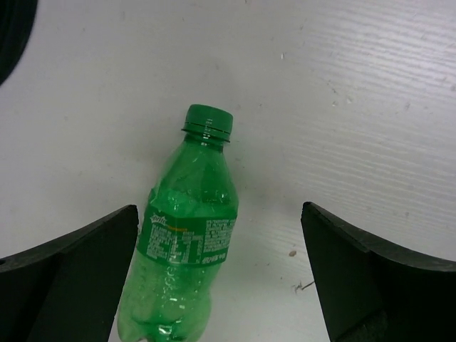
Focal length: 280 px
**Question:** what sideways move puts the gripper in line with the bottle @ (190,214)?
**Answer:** Should be 0.017 metres left.

